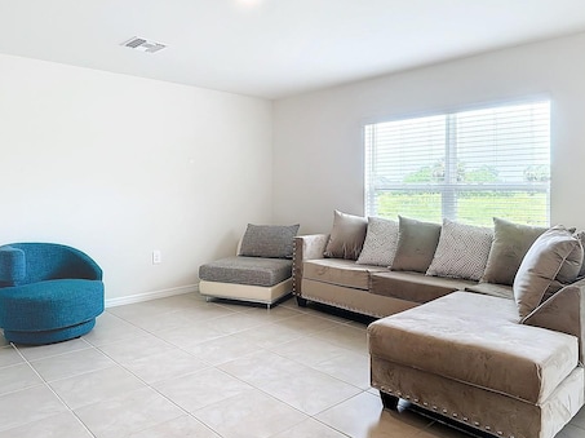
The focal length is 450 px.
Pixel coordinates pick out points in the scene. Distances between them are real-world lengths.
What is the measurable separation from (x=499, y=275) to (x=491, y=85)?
1.66 meters

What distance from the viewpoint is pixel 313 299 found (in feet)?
14.4

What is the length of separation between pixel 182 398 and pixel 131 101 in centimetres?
314

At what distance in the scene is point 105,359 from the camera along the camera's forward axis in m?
3.20

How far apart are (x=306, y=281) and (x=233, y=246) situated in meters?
1.52

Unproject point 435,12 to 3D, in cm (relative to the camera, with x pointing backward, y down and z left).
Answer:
(-290, -137, -95)

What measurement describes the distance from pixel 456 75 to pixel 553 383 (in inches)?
114

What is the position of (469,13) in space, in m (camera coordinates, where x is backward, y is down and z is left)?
(-2.93, -1.38, -1.18)

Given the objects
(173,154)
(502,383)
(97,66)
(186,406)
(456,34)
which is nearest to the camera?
(502,383)

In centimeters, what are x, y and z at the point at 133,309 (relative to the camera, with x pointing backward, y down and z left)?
(-448, 89, 158)

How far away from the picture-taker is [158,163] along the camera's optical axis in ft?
15.8

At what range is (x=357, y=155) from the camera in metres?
4.92

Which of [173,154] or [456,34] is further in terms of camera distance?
[173,154]

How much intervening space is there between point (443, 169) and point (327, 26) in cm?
187

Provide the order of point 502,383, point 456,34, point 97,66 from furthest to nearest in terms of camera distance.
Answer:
point 97,66
point 456,34
point 502,383

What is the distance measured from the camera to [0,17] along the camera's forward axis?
2.90 metres

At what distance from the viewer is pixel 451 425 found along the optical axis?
238cm

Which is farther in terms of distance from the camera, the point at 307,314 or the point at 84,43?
the point at 307,314

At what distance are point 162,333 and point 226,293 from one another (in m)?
0.98

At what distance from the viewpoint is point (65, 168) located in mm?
4163

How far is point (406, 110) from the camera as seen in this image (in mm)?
4437

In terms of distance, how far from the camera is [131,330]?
12.7 feet

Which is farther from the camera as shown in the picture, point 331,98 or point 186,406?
point 331,98
